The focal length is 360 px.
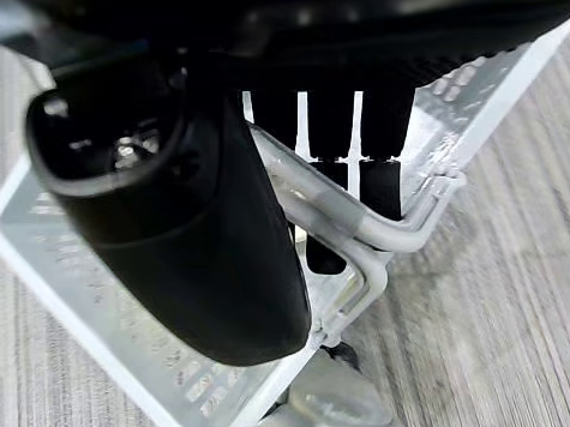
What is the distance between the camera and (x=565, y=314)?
0.517m

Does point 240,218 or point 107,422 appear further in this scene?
point 107,422

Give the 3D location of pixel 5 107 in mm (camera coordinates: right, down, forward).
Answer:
(-609, -233, 819)

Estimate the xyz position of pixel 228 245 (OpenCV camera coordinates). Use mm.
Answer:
(-10, 6, 66)

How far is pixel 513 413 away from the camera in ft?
1.662

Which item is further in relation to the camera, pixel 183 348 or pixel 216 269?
pixel 183 348

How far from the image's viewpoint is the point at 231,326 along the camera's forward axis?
0.079 meters

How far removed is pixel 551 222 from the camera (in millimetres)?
544

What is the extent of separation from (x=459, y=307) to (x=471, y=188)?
192 millimetres

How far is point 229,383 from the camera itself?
0.289m

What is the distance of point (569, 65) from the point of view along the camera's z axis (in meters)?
0.586

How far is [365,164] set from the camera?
0.134m

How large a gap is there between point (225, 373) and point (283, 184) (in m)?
0.230

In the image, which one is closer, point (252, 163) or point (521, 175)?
point (252, 163)

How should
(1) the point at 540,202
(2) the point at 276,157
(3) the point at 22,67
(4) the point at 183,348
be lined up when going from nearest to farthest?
(2) the point at 276,157
(4) the point at 183,348
(1) the point at 540,202
(3) the point at 22,67

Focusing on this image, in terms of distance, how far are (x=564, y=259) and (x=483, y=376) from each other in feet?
0.705

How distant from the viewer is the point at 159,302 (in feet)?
0.240

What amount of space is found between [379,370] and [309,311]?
1.713 ft

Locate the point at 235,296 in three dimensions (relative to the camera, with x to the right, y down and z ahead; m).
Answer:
(-0.010, 0.017, 0.074)

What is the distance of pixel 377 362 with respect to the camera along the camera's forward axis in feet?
1.831

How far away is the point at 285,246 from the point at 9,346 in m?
0.833

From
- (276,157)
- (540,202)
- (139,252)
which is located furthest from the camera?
(540,202)

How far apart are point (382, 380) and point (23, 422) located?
0.624m
